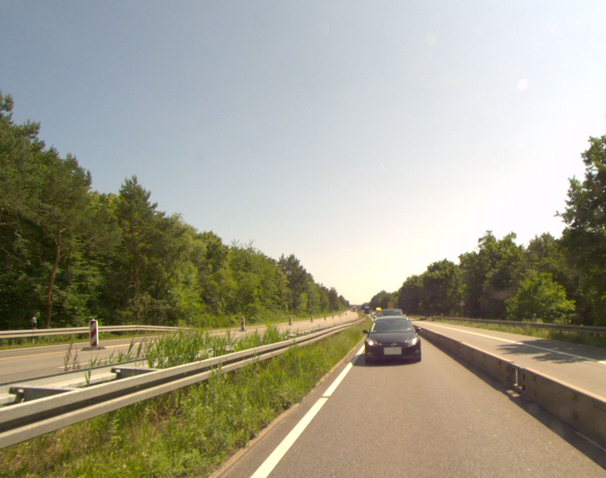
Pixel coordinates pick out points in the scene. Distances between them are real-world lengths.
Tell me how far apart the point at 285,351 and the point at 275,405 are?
3.92 m

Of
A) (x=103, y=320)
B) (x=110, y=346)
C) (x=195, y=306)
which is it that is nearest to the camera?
(x=110, y=346)

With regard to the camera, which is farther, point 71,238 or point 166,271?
point 166,271

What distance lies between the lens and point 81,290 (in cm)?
3347

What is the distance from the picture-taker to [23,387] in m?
9.41

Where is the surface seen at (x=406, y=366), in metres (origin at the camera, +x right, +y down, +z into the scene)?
(3.11, 3.81, 11.53)

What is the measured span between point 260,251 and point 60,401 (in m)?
77.5

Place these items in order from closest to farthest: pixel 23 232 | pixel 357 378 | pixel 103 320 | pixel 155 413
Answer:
pixel 155 413 → pixel 357 378 → pixel 23 232 → pixel 103 320

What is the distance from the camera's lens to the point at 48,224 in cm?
2972

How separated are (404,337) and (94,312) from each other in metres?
28.1

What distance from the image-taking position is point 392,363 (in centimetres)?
1251

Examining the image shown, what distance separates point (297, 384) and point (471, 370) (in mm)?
5167

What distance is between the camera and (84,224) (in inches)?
1132

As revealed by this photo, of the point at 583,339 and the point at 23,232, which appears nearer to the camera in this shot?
the point at 583,339

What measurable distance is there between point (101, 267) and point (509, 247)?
55.5 meters

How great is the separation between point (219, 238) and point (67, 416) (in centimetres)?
6807

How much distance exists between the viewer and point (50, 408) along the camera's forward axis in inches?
160

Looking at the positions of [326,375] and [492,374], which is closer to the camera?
[492,374]

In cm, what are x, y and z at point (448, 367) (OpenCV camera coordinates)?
(421, 367, 1082)

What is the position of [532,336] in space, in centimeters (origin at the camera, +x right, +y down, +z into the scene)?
(1328, 544, 2085)

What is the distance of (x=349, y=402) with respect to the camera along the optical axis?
24.4 feet

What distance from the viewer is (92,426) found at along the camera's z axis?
13.2 feet

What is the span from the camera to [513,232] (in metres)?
66.6
